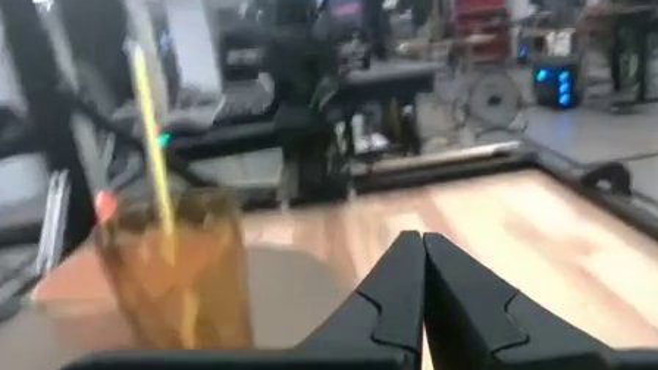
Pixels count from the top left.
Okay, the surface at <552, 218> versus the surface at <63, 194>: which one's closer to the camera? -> surface at <552, 218>
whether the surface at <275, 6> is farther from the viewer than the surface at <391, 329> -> yes
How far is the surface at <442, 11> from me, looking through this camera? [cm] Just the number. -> 465.8
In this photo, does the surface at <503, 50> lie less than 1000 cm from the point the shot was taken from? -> yes
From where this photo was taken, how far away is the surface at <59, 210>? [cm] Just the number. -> 73.3
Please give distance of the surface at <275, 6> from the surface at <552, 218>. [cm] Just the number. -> 44.2
